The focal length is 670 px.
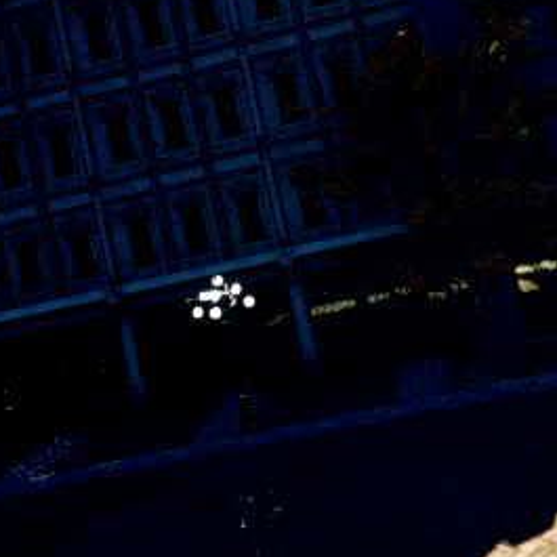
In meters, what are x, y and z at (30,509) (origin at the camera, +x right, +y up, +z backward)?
(-5.19, -4.68, -16.54)

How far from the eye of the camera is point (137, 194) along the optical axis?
1948cm

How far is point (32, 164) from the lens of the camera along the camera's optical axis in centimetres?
1995

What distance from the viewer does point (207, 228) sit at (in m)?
19.4

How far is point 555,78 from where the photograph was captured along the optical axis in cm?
1640

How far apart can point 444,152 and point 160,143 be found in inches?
317

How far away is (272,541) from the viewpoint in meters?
12.1

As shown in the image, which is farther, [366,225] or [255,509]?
[366,225]

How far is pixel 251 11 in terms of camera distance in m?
18.1

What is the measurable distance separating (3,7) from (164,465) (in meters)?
13.4

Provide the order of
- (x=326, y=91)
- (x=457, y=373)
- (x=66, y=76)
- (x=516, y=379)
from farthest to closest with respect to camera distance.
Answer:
(x=66, y=76)
(x=326, y=91)
(x=457, y=373)
(x=516, y=379)

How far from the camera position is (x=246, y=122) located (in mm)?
18700

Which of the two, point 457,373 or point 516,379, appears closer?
point 516,379

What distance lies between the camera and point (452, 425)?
14.4m

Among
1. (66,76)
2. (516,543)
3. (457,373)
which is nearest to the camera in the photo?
(516,543)

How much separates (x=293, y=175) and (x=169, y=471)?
25.6 feet

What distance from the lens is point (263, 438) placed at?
53.6 feet

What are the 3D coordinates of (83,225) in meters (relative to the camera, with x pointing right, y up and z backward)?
(-5.49, 1.70, -20.07)

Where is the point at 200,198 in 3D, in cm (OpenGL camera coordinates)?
(-213, 238, -1925)

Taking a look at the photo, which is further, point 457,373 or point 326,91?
point 326,91

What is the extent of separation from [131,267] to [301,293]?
496 cm

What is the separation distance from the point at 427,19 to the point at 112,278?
11347mm

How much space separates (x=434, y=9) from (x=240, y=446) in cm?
1169
